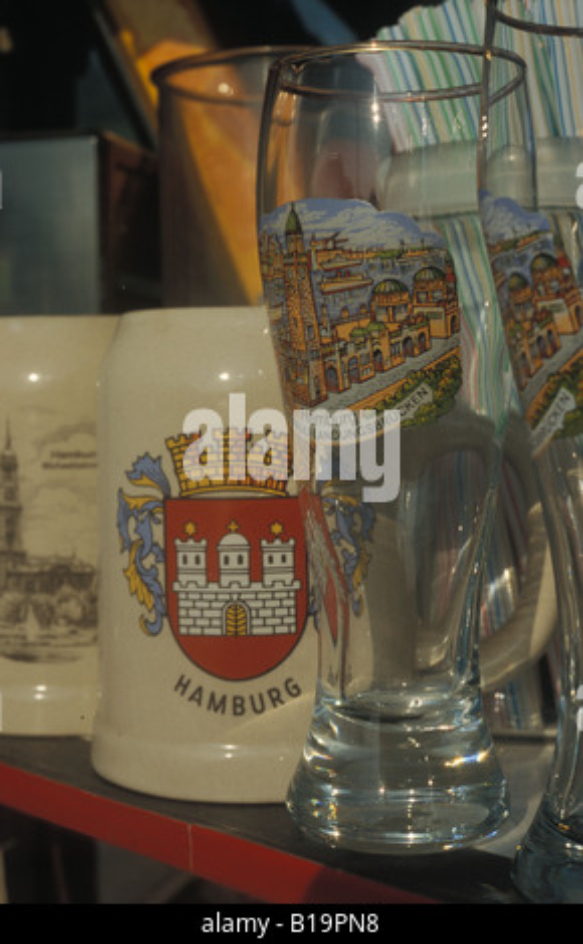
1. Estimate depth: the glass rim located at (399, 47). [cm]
About 50.9 cm
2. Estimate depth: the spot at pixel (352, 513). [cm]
About 50.3 cm
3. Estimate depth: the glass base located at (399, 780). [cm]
About 50.7 cm
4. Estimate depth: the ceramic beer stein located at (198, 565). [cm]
About 56.2 cm
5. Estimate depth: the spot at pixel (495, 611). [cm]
About 61.6 cm
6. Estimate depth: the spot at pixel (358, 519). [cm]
About 50.3 cm
